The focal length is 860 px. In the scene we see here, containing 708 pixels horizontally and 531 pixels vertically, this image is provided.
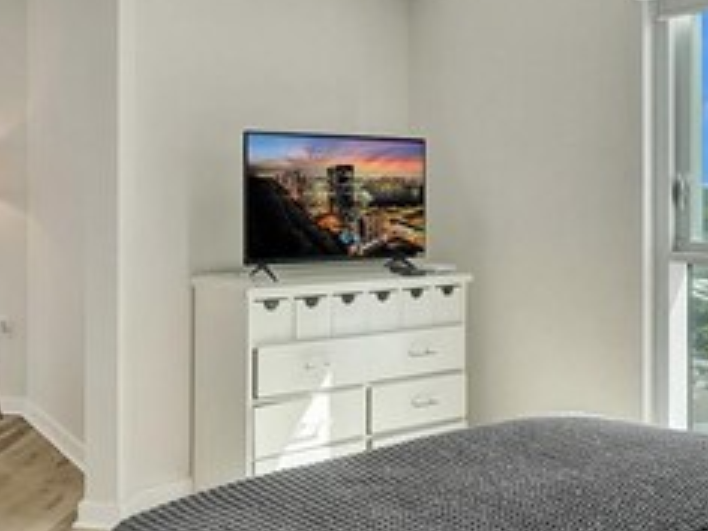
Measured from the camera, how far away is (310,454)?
3.28 metres

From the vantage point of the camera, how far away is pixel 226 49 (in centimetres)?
347

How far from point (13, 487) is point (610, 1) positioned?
305 centimetres

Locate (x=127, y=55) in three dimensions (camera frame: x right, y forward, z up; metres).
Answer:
(-0.86, 3.12, 0.80)

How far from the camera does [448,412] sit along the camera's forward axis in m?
3.66

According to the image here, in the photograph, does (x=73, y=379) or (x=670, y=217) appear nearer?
(x=670, y=217)

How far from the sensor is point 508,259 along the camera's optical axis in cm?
367

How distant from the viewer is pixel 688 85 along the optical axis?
312cm

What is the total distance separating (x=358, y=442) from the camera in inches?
134

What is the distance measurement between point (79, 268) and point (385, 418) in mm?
1621

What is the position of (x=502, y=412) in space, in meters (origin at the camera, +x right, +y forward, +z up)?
(0.59, 3.75, -0.60)

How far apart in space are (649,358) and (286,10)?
1983mm

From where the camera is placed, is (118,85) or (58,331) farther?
(58,331)

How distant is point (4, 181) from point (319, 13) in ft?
6.66

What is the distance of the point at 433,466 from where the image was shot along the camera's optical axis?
1.75 meters

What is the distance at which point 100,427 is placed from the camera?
3.24m

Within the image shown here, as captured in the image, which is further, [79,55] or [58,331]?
[58,331]

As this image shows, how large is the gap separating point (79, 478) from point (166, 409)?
0.63 m

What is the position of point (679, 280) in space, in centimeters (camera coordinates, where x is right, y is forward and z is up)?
(112, 318, -4)

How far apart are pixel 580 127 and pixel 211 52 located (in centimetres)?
148

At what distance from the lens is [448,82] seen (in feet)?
12.7
